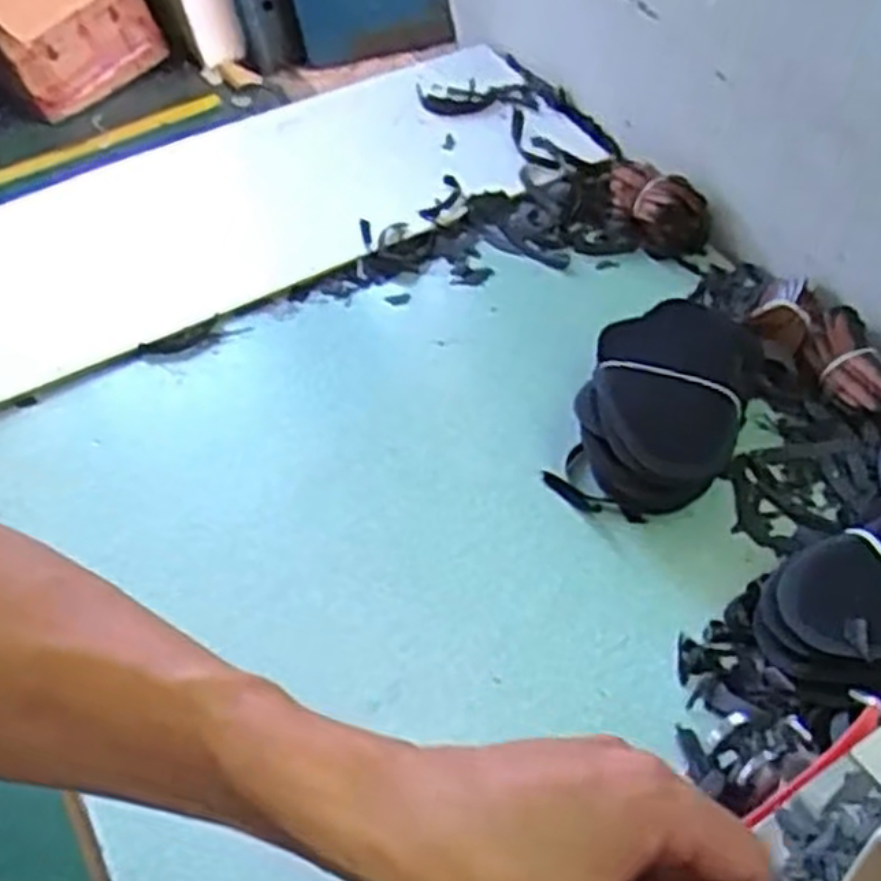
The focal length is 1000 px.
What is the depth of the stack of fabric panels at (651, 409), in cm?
62.5
